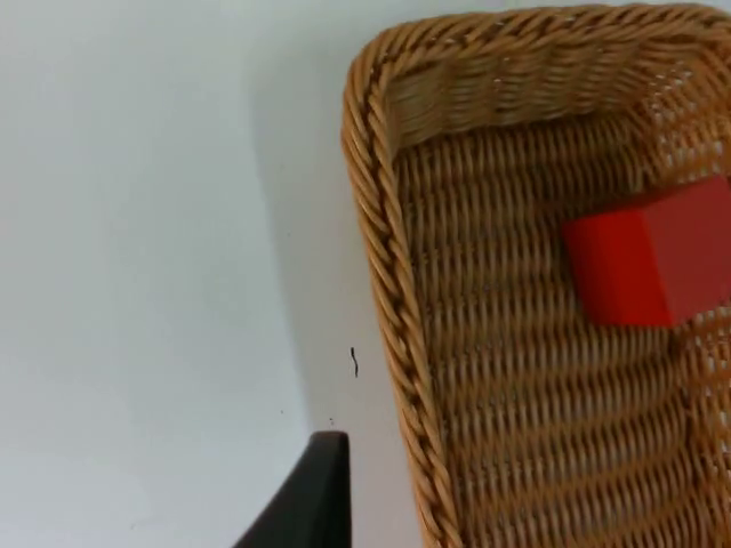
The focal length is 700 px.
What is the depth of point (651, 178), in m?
0.334
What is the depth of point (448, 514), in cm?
24.5
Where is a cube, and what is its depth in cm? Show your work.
Position in the image: (651, 257)
Edges: (642, 198), (677, 323)
Size in the image = sqrt((677 - 642)^2 + (323 - 198)^2) = 130 px
Physical size: about 5.2 cm
Distance = focal length * physical size / size in the image = 700 * 5.2 / 130 = 28.0 cm
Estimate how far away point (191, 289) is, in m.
0.291
